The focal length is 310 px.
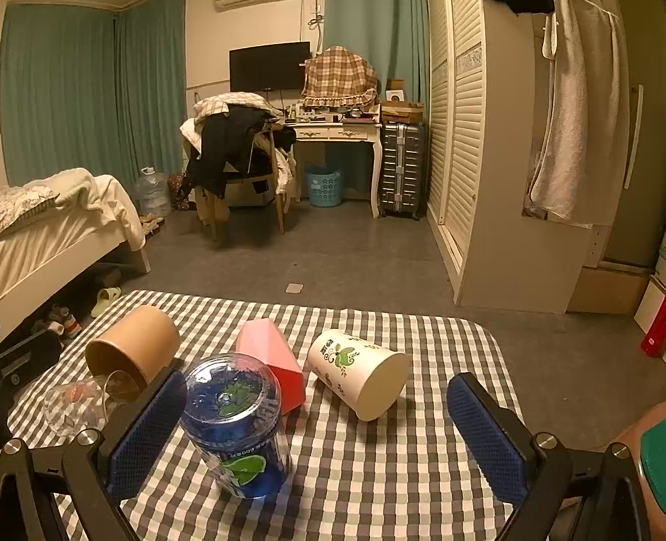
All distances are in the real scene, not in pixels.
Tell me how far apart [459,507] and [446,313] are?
1146 mm

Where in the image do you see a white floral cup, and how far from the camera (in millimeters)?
(359, 379), 245 millimeters

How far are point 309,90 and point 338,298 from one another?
1775mm

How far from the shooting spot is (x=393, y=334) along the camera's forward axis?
0.382 m

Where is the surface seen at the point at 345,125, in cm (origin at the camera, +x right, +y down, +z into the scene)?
(9.6, -103.0, 205.4)

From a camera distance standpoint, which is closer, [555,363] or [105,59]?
[555,363]

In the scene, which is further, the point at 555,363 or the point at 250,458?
the point at 555,363

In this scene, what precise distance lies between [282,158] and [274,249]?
568mm

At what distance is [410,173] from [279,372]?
2.133m

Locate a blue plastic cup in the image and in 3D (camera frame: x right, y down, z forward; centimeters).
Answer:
(235, 425), at (-5.5, 8.9, 15.7)

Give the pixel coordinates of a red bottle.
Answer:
(662, 321)

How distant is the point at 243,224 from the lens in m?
2.187

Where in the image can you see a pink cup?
(273,364)

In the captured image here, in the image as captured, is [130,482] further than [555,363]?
No

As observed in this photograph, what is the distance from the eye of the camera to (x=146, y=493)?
17.6 centimetres

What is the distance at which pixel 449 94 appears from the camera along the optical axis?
1541mm

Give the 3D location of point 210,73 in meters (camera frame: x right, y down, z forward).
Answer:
(-1.126, -1.878, 2.366)

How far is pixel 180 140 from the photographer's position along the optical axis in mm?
2770

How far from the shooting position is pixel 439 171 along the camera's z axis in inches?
76.74

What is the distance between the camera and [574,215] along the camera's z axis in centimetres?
97.4

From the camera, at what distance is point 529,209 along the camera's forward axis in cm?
104.3

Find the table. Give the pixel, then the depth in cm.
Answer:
[369, 525], 17.7 cm
